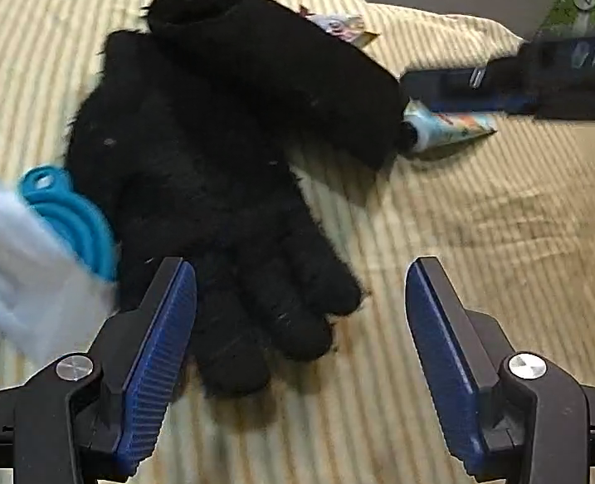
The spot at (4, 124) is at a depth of 9.2 in.
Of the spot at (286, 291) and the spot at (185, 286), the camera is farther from the spot at (286, 291).
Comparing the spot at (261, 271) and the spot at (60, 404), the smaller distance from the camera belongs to the spot at (60, 404).
